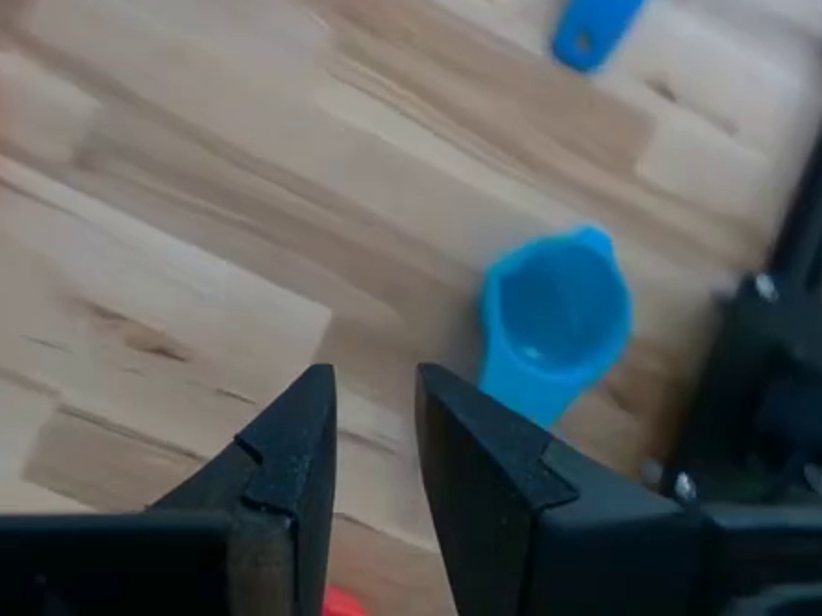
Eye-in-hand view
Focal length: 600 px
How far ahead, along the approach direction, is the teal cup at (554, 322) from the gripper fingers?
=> Approx. 7.1 in
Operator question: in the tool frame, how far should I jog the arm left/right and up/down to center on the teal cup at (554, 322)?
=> 4.1 in to the right / 2.7 in down
